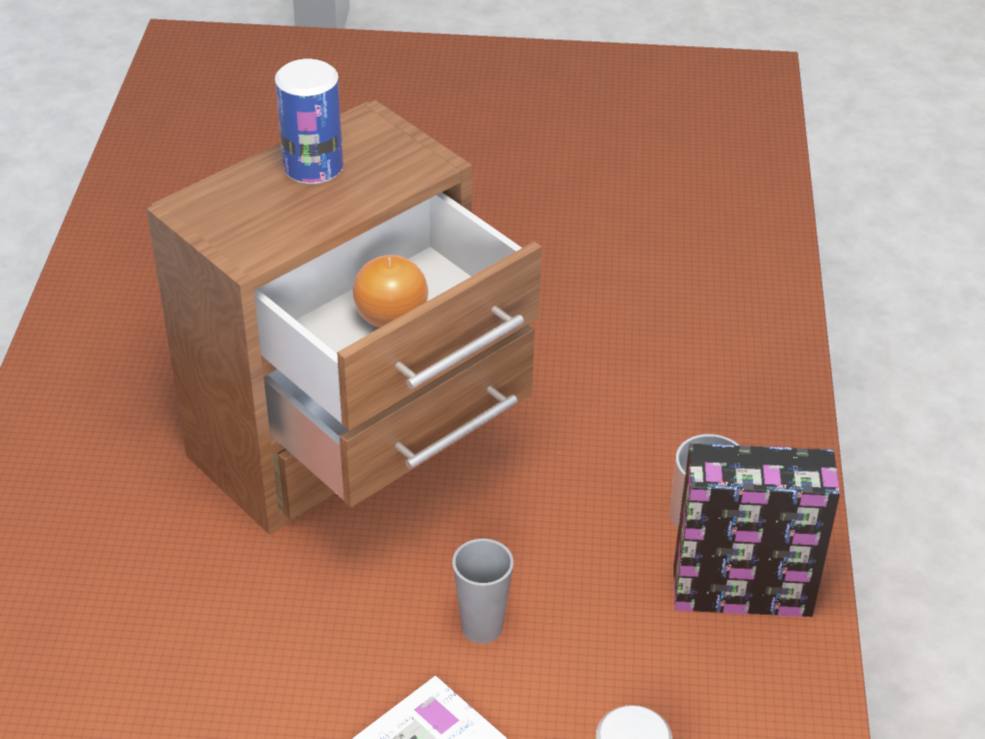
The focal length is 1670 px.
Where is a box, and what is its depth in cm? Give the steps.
Pixel: (754, 529)
Opposite edges: (678, 526), (830, 533)
Apparent span = sqrt((830 - 678)^2 + (533 - 526)^2) = 152 px
Actual span: about 16.1 cm
Depth = focal length * actual span / apparent span = 1670 * 16.1 / 152 = 176.9 cm
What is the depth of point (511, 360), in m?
1.87
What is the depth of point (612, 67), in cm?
269.6
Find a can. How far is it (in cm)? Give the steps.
Pixel: (310, 120)
Opposite edges: (305, 60), (313, 183)
Apparent span = sqrt((313 - 305)^2 + (183 - 60)^2) = 123 px
Actual span: about 13.2 cm
Depth = focal length * actual span / apparent span = 1670 * 13.2 / 123 = 179.2 cm
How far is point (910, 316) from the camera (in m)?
3.27
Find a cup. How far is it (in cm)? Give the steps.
Pixel: (482, 587)
Opposite edges: (470, 639), (486, 539)
Apparent span = sqrt((486 - 470)^2 + (639 - 539)^2) = 101 px
Actual span: about 11.7 cm
Depth = focal length * actual span / apparent span = 1670 * 11.7 / 101 = 193.5 cm
